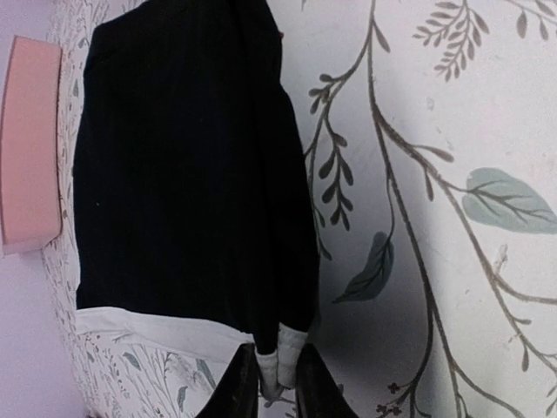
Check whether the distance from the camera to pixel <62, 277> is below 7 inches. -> No
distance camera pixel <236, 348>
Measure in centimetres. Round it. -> 12 centimetres
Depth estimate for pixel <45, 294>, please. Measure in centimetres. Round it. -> 45 centimetres
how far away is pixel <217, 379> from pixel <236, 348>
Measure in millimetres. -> 33 millimetres
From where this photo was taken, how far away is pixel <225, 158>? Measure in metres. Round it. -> 0.11 metres
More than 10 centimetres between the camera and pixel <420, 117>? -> No
